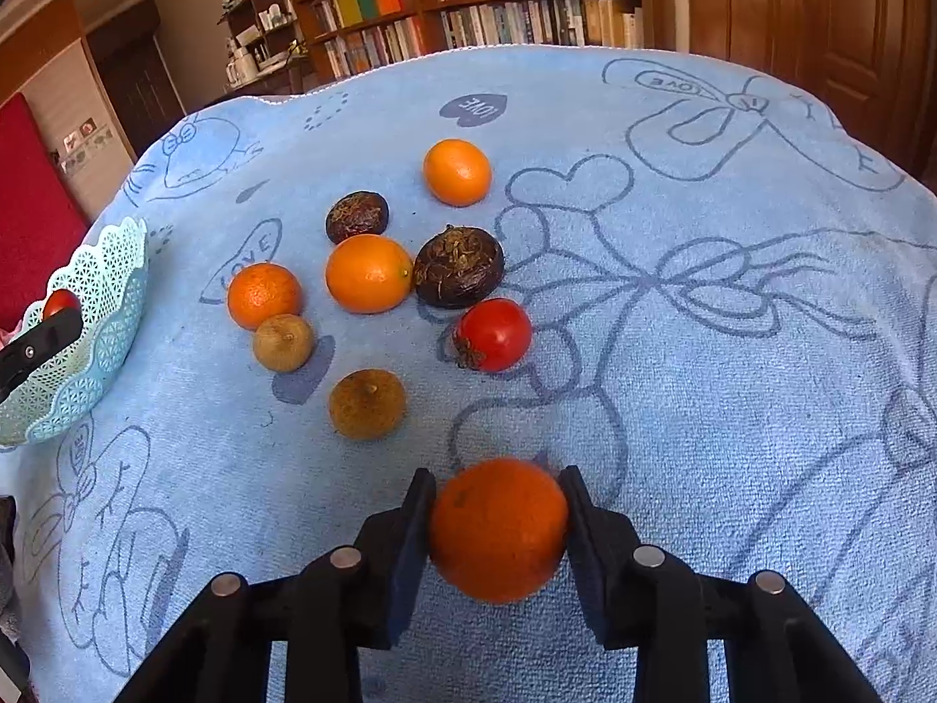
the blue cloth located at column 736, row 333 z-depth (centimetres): 15
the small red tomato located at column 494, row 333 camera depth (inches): 6
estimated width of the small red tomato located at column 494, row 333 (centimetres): 3
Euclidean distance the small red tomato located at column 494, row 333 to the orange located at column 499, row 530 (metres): 0.07
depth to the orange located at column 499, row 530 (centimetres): 9
